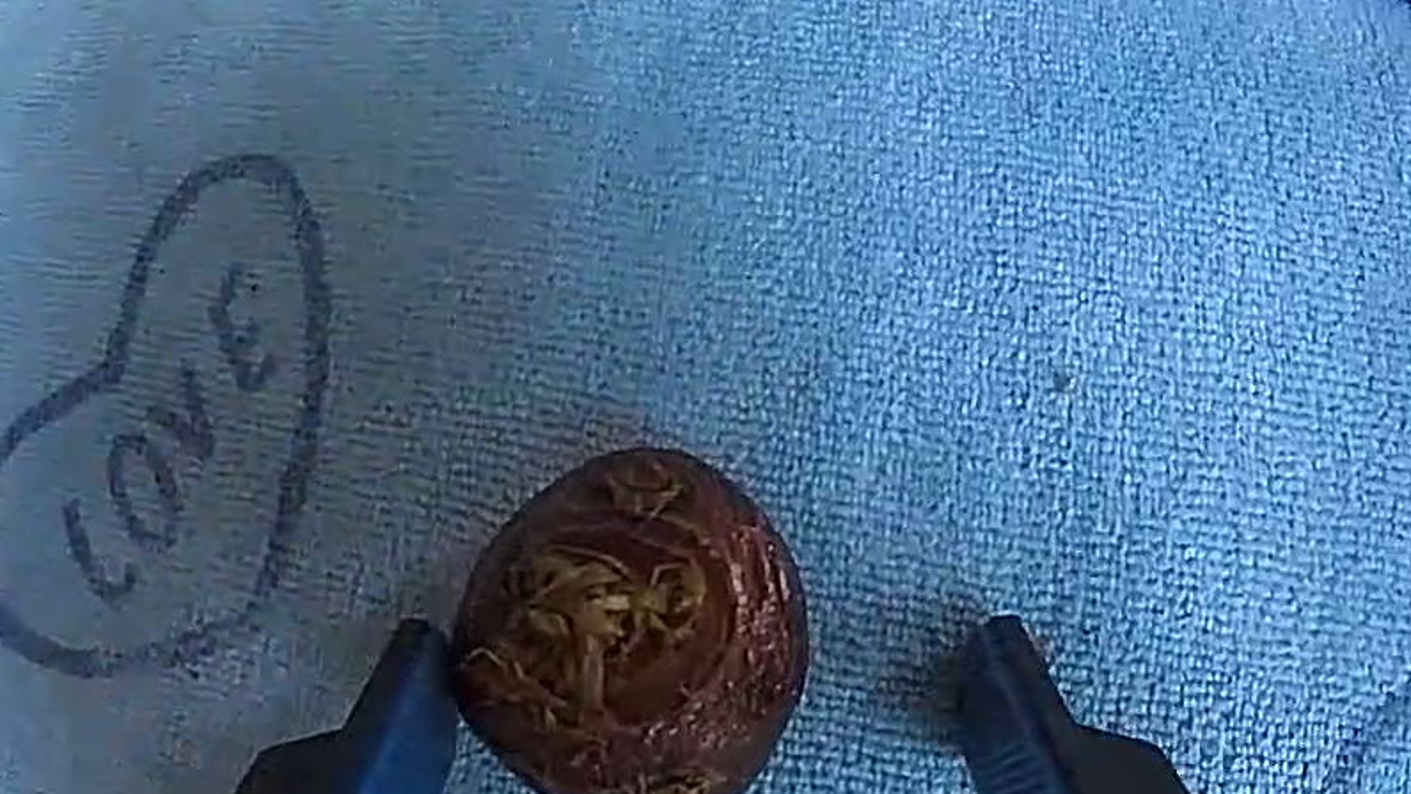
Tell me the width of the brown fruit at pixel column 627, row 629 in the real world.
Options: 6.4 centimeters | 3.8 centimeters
3.8 centimeters
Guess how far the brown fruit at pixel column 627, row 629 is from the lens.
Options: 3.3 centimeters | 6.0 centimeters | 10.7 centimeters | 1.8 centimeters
10.7 centimeters
